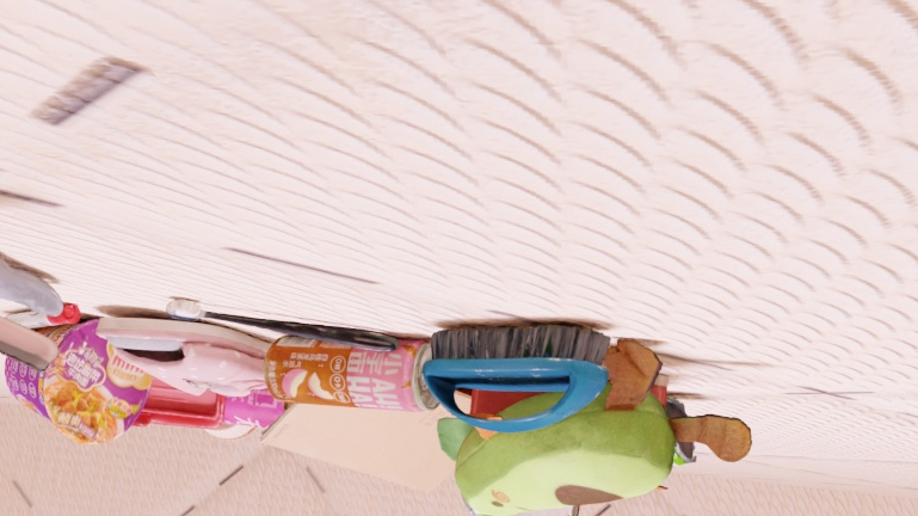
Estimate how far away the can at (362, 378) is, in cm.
89.5
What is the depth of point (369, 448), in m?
1.07
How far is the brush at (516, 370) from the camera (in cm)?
74.7
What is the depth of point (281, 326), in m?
0.81
